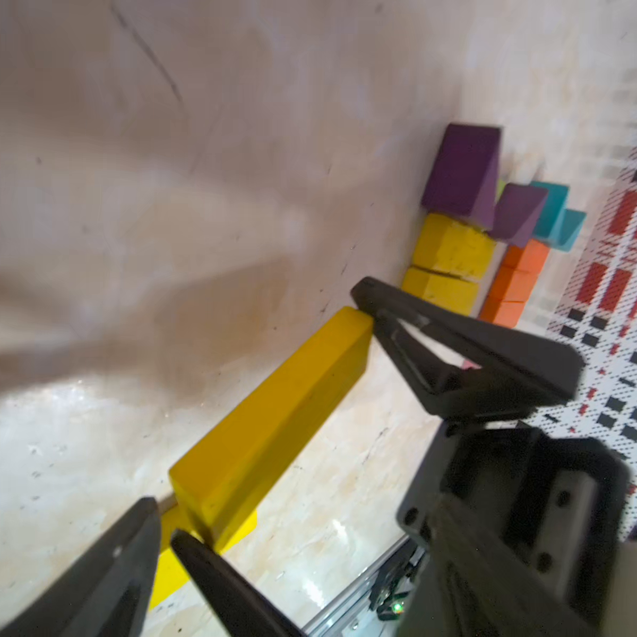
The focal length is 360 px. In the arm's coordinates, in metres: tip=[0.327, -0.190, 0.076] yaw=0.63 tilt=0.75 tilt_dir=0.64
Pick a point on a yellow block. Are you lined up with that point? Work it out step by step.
Yellow block: at (231, 467)
Where the gripper would land if lowered straight down: (254, 475)
Error right in the picture ≈ -0.008 m
Error up in the picture ≈ 0.008 m
Picture right, in the arm's axes = (cos(yaw), sin(yaw)) = (cos(0.63), sin(0.63)) = (0.808, 0.589)
Picture up, in the arm's axes = (-sin(yaw), cos(yaw)) = (-0.589, 0.808)
Move = error right * picture right + error up * picture up = -0.008 * (0.808, 0.589) + 0.008 * (-0.589, 0.808) = (-0.011, 0.002) m
Target = tip + move = (0.327, -0.190) + (-0.011, 0.002) = (0.316, -0.188) m
Length of the move = sqrt((-0.011)^2 + 0.002^2) = 0.011 m
Lined up (within 0.02 m)? 0.011 < 0.02, so yes
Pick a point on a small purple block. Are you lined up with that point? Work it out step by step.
Small purple block: at (461, 184)
Where the gripper would land if lowered straight down: (254, 475)
Error right in the picture ≈ 0.154 m
Error up in the picture ≈ 0.061 m
Picture right, in the arm's axes = (cos(yaw), sin(yaw)) = (cos(0.63), sin(0.63)) = (0.808, 0.589)
Picture up, in the arm's axes = (-sin(yaw), cos(yaw)) = (-0.589, 0.808)
Move = error right * picture right + error up * picture up = 0.154 * (0.808, 0.589) + 0.061 * (-0.589, 0.808) = (0.089, 0.140) m
Target = tip + move = (0.327, -0.190) + (0.089, 0.140) = (0.416, -0.050) m
Length of the move = sqrt(0.089^2 + 0.140^2) = 0.166 m
Lined up (within 0.02 m)? 0.166 >= 0.02, so no
